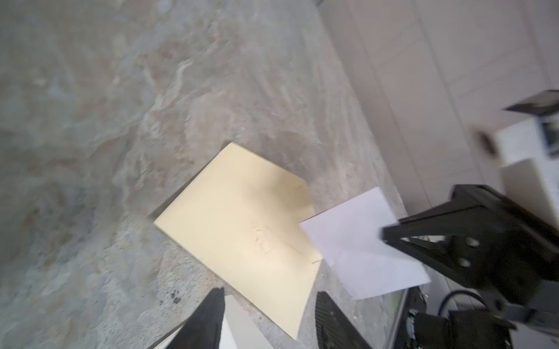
A hand sweeping in sideways from the left side of the frame would come level with which one first, the letter @ (360, 244) or the yellow envelope @ (242, 223)?
The yellow envelope.
In this photo, which way should my eyes move to go from the yellow envelope @ (242, 223) to the letter @ (360, 244), right or left?
Right.
